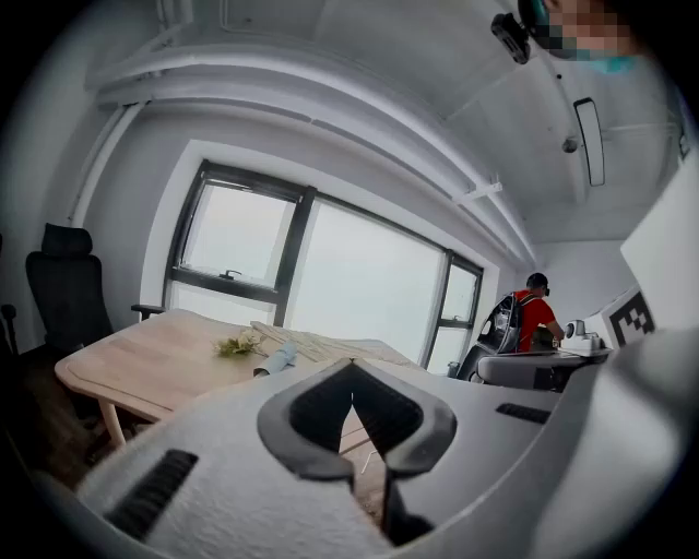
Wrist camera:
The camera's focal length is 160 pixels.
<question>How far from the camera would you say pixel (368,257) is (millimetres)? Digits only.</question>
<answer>1511</answer>
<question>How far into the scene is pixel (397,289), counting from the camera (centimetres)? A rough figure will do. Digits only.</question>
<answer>164</answer>
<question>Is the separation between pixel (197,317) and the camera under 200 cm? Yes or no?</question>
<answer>yes</answer>
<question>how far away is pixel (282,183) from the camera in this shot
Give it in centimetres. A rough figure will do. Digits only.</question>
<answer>115</answer>
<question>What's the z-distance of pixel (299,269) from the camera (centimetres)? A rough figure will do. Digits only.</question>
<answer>128</answer>
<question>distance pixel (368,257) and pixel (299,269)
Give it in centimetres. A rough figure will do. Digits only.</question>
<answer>63</answer>
